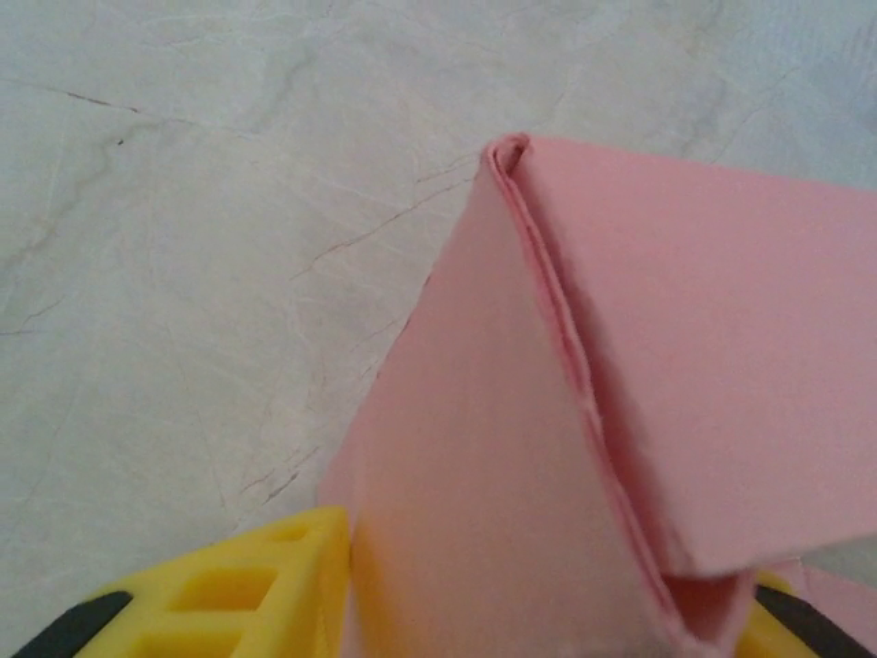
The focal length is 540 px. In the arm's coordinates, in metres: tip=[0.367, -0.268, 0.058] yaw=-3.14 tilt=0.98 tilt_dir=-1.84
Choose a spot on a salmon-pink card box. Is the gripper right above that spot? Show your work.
Salmon-pink card box: pixel (480, 453)
Where the gripper would land: (435, 534)
Error right in the picture: about -0.011 m (measured parallel to the ground, though from here the point appears right of the landing spot)
Error up in the picture: about 0.003 m
Picture right, in the arm's axes = (cos(yaw), sin(yaw)) = (cos(-3.14), sin(-3.14)) = (-1.000, -0.002)
Picture up, in the arm's axes = (-sin(yaw), cos(yaw)) = (0.002, -1.000)
Move = error right * picture right + error up * picture up = -0.011 * (-1.000, -0.002) + 0.003 * (0.002, -1.000) = (0.011, -0.003) m
Goal = tip + move = (0.367, -0.268) + (0.011, -0.003) = (0.378, -0.271) m
Length of the move = sqrt(0.011^2 + (-0.003)^2) = 0.011 m
Lined up (within 0.02 m)? 0.011 < 0.02, so yes
